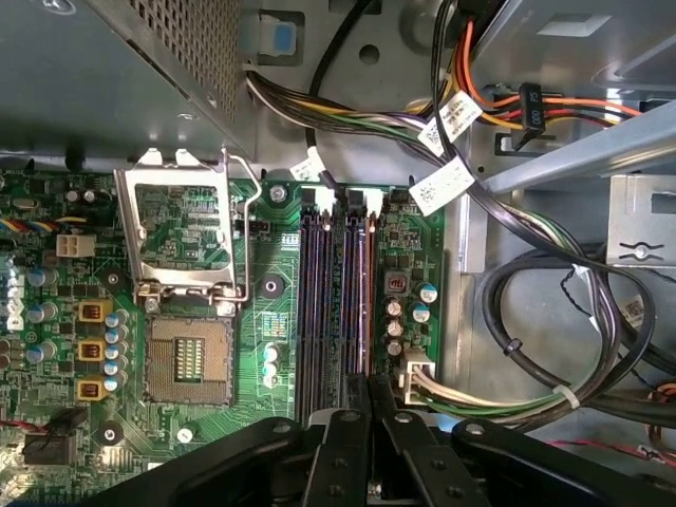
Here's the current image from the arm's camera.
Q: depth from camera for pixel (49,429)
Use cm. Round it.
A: Somewhere near 18 centimetres.
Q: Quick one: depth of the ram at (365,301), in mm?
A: Depth: 189 millimetres.
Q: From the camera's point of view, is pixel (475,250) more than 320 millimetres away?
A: No.
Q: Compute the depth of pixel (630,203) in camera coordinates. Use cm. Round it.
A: About 15 centimetres.
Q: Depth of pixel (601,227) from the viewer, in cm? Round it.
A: It's roughly 20 centimetres from the lens.
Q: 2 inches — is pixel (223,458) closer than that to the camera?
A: No.
